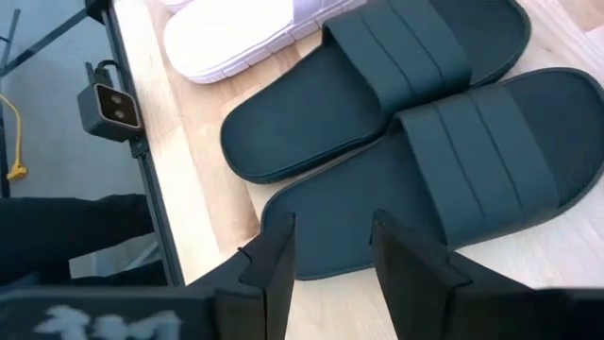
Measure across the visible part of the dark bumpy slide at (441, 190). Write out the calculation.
Physical size ≈ 8.5 cm
Endpoints: (417, 108), (458, 246)
Size in the image = sqrt((458 - 417)^2 + (246 - 108)^2) = 144 px
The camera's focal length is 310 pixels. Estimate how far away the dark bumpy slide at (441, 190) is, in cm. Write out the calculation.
Depth = focal length * physical size / size in the image = 310 * 8.5 / 144 = 18.3 cm
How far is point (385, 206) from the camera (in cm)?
21.1
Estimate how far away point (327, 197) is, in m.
0.226
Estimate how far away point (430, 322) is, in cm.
6.5
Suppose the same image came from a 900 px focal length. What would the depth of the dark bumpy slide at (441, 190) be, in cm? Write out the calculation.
Depth = focal length * physical size / size in the image = 900 * 8.5 / 144 = 53.1 cm
